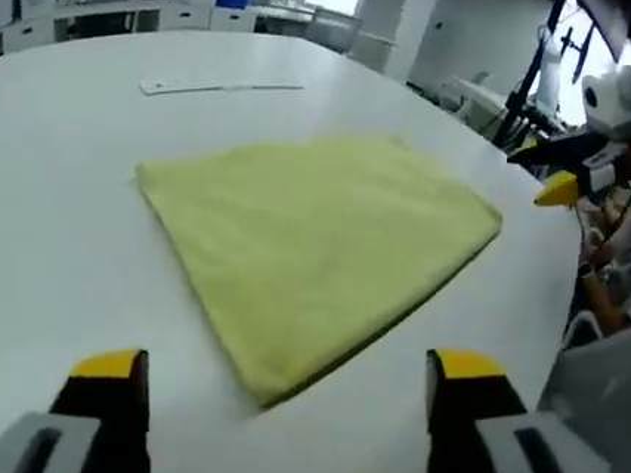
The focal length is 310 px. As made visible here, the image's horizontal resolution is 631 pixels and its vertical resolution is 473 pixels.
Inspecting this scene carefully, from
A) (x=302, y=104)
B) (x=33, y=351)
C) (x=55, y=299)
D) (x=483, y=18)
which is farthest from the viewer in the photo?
(x=483, y=18)

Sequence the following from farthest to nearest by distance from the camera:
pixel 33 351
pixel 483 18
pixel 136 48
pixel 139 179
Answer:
pixel 483 18 > pixel 136 48 > pixel 139 179 > pixel 33 351

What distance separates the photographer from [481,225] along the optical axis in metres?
0.356

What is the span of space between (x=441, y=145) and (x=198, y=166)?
1.462 feet

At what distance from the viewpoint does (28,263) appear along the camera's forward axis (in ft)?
0.493

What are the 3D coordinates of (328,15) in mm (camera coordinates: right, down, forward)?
(174, -2011, 2346)

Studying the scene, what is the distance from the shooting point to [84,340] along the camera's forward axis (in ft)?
0.449

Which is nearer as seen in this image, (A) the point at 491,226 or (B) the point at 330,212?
(B) the point at 330,212

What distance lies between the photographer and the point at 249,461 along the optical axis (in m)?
0.125

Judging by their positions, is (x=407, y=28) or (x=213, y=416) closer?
(x=213, y=416)

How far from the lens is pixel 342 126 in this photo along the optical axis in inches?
17.99

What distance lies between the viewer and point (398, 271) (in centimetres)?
25.4

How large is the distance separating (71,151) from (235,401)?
295 millimetres

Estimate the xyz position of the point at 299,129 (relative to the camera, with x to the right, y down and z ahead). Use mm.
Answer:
(-20, -144, 404)

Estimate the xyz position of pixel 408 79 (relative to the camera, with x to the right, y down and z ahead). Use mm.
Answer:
(1685, -2706, 4800)

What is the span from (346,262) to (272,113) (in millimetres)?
282

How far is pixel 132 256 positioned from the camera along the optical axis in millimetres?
189

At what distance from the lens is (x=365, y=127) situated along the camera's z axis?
480 mm

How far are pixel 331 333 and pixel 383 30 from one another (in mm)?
4754

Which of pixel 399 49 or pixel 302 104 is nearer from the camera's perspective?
pixel 302 104

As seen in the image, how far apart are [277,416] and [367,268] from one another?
13.6 cm

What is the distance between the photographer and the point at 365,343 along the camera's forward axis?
0.200 meters

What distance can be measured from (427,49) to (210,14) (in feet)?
13.054
